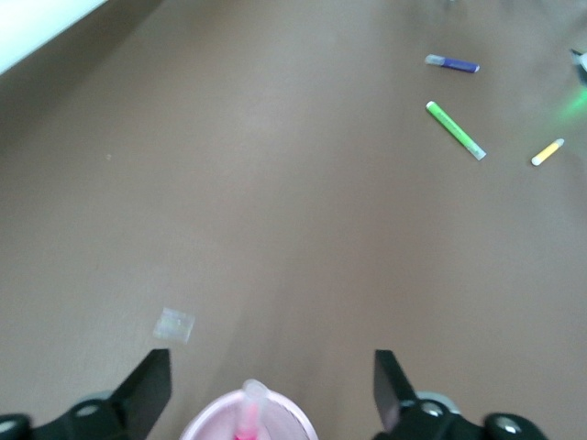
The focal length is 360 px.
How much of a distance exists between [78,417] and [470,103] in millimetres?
691

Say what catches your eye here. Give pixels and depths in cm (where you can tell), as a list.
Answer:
- pink cup [206,429]
- marker [250,408]: 26.1 cm

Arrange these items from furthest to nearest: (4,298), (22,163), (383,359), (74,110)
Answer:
1. (74,110)
2. (22,163)
3. (4,298)
4. (383,359)

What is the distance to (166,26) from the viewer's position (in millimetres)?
476

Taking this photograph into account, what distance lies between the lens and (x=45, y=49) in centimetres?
39.5

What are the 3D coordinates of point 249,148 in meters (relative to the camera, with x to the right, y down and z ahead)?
(-0.055, -0.089, 0.423)

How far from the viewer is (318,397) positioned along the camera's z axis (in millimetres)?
317

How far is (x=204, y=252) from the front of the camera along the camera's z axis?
347mm

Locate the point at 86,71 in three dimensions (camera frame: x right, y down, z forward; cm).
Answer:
(-23.8, -17.4, 39.9)

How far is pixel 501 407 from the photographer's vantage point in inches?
14.48

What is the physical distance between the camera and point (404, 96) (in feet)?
1.872

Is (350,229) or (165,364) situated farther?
(350,229)

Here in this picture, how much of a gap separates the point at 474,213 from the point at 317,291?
0.275 metres

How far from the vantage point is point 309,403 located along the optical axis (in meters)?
0.312

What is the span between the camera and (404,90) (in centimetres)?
57.9

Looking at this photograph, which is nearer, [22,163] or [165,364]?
[165,364]

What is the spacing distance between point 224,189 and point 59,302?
18.3 centimetres

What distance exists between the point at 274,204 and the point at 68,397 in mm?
249
